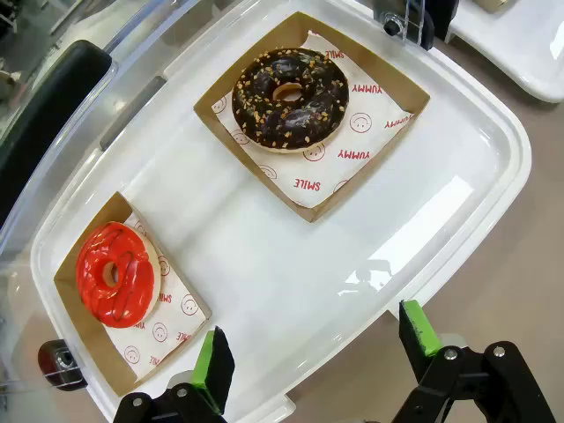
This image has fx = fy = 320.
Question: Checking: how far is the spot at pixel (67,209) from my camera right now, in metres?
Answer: 0.290 m

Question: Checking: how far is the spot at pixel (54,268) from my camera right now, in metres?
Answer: 0.292 m

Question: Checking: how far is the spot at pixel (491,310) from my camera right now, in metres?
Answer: 0.207 m

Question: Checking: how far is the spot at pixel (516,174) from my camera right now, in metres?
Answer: 0.194 m

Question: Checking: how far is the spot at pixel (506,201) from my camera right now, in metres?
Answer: 0.193 m

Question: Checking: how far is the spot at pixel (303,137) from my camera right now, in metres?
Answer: 0.225 m

